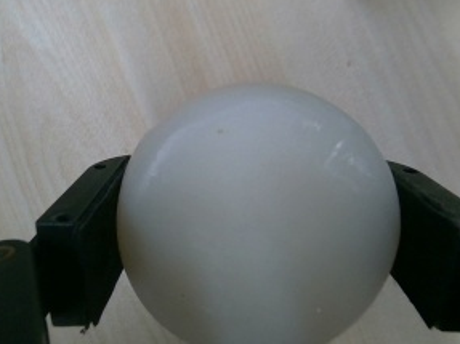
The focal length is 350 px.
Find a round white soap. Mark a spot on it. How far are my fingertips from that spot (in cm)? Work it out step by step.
Where the fingertips would meet: at (241, 172), depth ~ 11.2 cm
Round white soap: at (258, 205), depth ~ 7.1 cm
Ahead = object depth - fingertip depth = 7.1 - 11.2 = -4.1 cm
Right of the fingertips ~ 0.0 cm
Down from the fingertips ~ 0.4 cm
Straight-line distance = sqrt(ahead**2 + right**2 + down**2) = sqrt((-4.1)**2 + 0.0**2 + 0.4**2) = 4.1 cm
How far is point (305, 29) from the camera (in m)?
0.14
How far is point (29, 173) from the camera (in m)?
0.14
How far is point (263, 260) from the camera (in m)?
0.07
